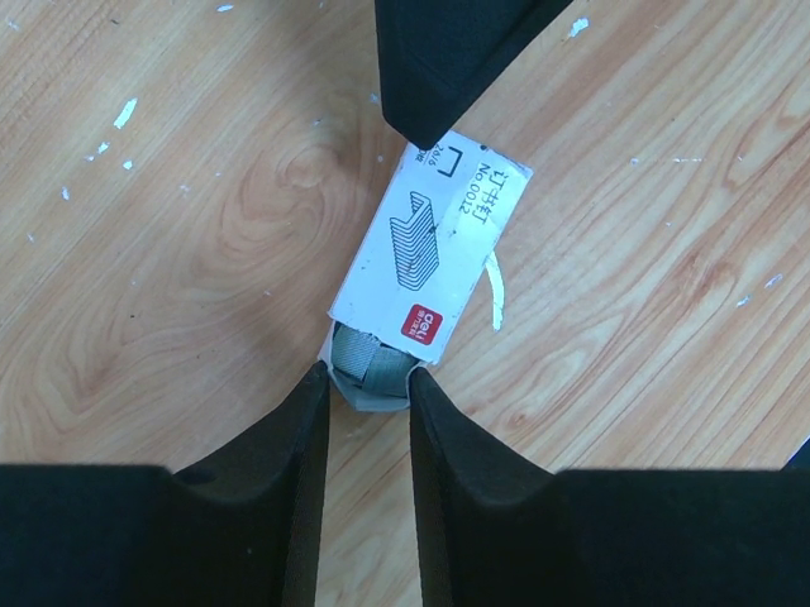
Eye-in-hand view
The distance separating the white cardboard box at (458, 186) from the fingertips is 6 cm.
